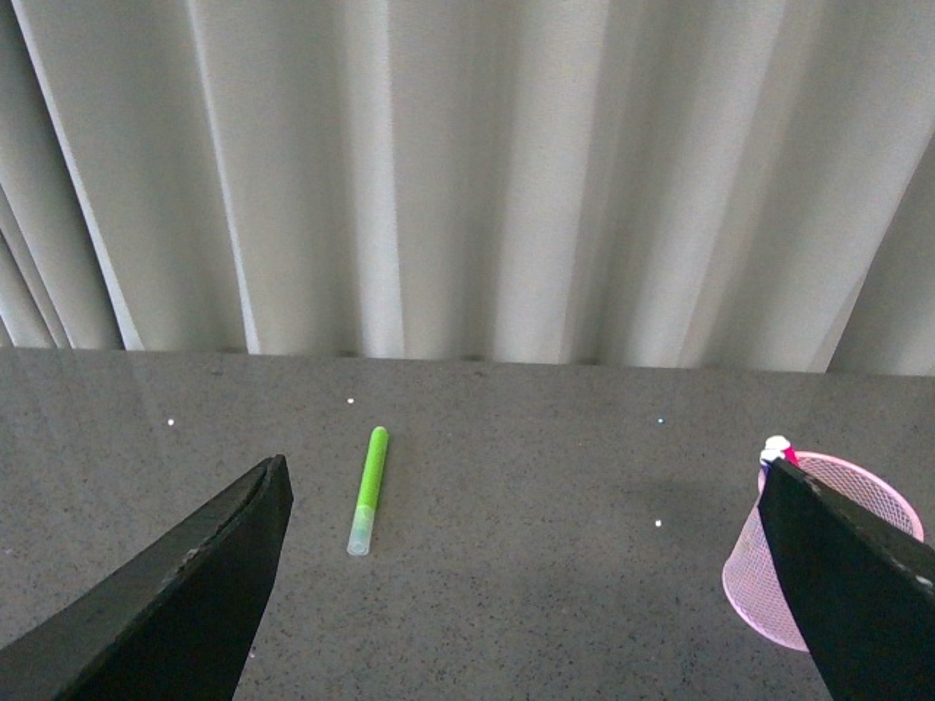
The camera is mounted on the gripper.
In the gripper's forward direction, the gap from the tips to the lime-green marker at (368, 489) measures 27.9 centimeters.
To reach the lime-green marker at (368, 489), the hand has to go left.
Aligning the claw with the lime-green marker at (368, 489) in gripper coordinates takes 8.8 centimeters to the left and 25.9 centimeters down.
